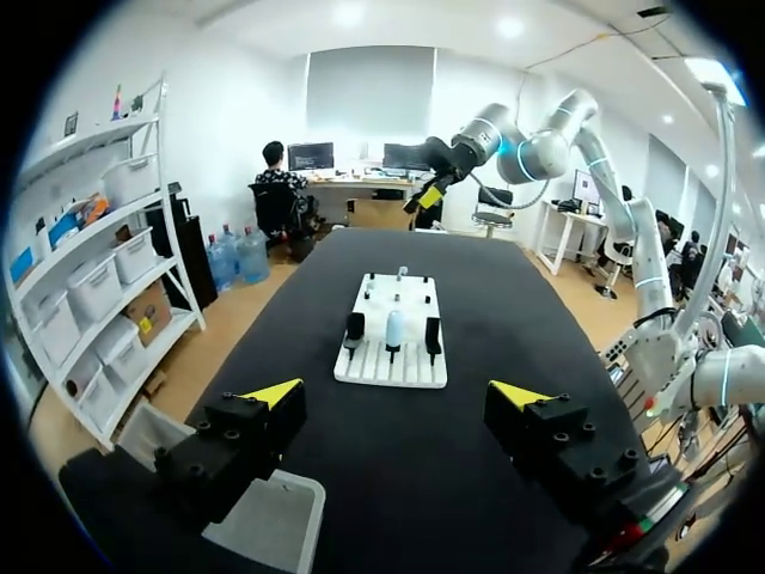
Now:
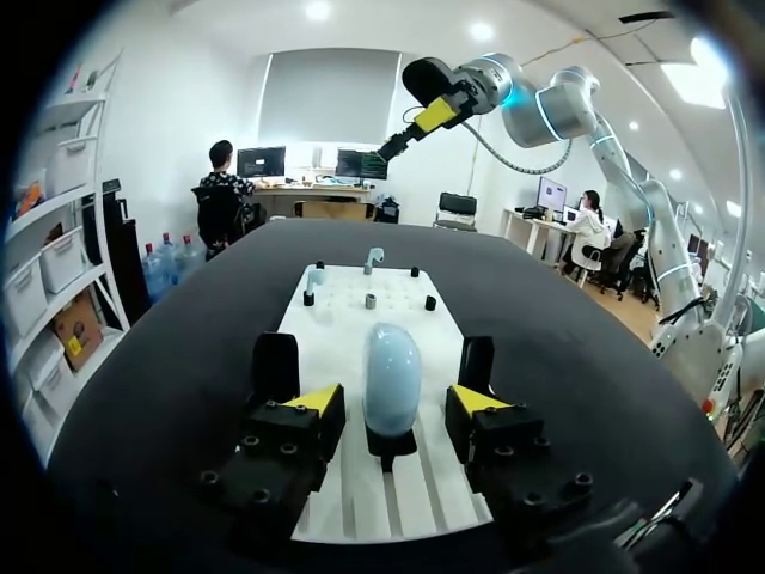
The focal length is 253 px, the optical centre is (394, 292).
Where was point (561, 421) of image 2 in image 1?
[475, 363]
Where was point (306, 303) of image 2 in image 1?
[365, 297]
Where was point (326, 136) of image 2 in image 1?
[371, 128]
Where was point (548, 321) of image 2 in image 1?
[503, 314]
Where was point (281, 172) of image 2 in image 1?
[331, 165]
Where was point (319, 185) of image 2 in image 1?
[368, 179]
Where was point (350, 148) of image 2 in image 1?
[395, 142]
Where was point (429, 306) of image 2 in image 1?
[427, 301]
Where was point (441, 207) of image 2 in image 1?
[480, 200]
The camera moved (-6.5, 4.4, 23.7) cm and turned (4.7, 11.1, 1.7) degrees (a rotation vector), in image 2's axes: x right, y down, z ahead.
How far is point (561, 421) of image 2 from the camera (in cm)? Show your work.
Same point in image 1: (475, 363)
Lens distortion: too large to triangulate
Depth ≈ 13.7 cm
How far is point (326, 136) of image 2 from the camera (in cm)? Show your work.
Same point in image 1: (371, 128)
Lens distortion: too large to triangulate
Depth ≈ 231.5 cm
